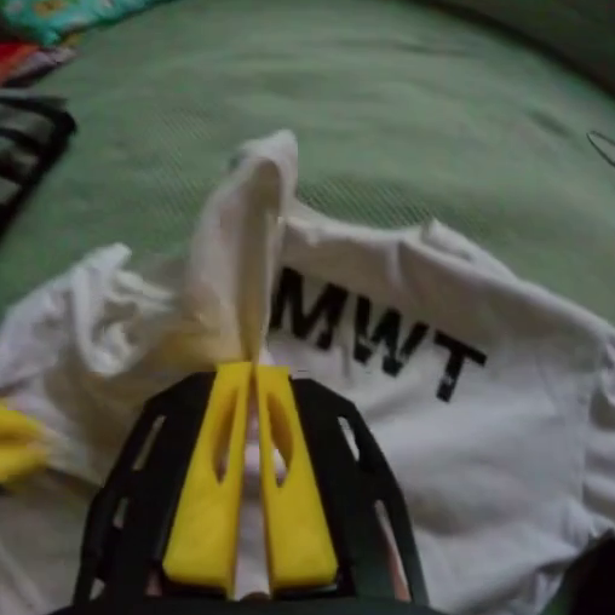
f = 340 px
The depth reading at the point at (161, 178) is 345mm.
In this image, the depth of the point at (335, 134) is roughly 388mm.
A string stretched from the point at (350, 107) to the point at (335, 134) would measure 79mm.
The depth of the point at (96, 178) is 350mm.
